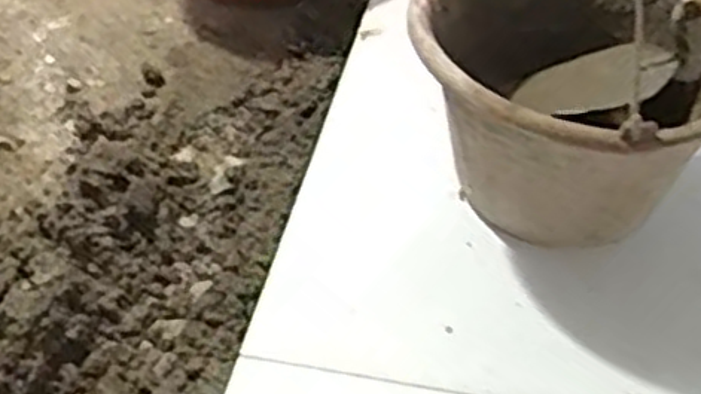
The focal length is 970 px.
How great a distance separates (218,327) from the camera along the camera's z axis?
2.308 ft

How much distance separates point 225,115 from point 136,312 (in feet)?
0.817

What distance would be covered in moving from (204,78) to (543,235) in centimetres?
40.3

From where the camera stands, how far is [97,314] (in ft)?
2.338

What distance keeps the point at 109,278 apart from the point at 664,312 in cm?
40.8

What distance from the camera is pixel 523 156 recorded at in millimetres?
672

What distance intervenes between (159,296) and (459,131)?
0.846 feet

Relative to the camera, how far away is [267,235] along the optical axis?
777 mm

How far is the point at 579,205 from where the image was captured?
67.1 cm

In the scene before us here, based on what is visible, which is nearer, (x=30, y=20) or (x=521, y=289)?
(x=521, y=289)

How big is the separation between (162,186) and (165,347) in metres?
0.169

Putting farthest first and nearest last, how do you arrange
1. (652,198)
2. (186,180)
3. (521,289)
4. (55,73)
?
(55,73) > (186,180) > (521,289) > (652,198)

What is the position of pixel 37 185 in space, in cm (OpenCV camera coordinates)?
(-27.2, -1.0, 84.1)

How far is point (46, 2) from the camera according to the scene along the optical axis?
1.044m

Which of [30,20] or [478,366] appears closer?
[478,366]

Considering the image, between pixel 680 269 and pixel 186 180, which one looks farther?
pixel 186 180

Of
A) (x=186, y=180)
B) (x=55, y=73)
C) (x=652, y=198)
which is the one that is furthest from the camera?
(x=55, y=73)

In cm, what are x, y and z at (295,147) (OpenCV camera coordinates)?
(-4.9, -4.4, 86.0)

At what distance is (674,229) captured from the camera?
28.98 inches

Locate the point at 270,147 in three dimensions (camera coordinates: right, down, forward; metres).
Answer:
(-0.072, -0.044, 0.867)

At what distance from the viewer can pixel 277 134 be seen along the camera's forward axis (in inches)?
34.52

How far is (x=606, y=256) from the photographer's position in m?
0.712

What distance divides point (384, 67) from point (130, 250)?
0.981ft
